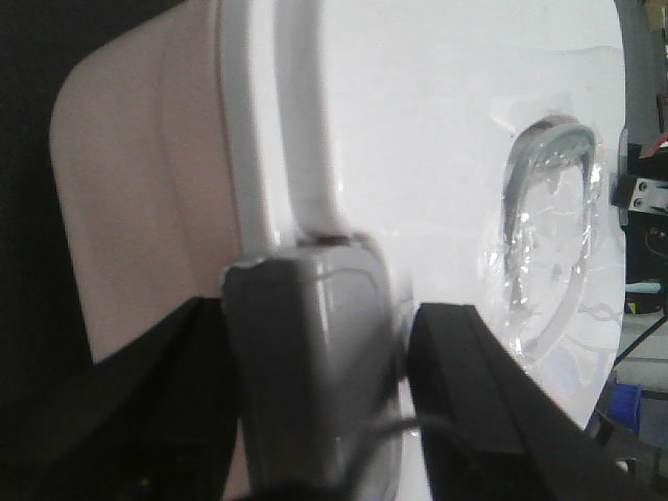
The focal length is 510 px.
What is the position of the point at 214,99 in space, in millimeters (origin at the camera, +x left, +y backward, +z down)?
(20, -95, -24)

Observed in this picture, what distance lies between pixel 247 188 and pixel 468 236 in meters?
0.08

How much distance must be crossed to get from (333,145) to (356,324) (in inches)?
1.34

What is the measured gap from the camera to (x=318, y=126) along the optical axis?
9.7 centimetres

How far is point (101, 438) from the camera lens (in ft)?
0.22

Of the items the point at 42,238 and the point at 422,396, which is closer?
the point at 422,396

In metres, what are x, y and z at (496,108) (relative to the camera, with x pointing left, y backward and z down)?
(-0.052, -0.155, -0.036)

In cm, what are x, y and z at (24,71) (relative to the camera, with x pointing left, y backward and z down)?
(10.9, -18.9, -5.7)

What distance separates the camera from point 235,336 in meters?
0.10

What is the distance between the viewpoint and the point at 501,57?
0.15 metres

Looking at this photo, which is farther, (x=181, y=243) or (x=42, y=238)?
(x=42, y=238)

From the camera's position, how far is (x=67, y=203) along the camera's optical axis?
5.73 inches

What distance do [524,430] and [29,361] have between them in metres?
0.17

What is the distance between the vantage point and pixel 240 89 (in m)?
0.09

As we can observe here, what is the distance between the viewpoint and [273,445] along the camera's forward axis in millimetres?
97

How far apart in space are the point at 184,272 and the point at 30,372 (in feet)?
0.35

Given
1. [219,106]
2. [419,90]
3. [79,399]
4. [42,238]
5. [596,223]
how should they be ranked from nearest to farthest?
[79,399], [219,106], [419,90], [42,238], [596,223]

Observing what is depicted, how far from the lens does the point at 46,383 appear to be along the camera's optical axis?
180 millimetres

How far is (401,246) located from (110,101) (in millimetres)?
78

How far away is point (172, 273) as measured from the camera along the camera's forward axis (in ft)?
0.39

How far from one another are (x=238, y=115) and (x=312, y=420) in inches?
2.21

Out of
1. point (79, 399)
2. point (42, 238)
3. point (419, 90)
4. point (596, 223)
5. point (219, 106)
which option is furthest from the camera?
point (596, 223)

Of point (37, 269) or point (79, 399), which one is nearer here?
point (79, 399)
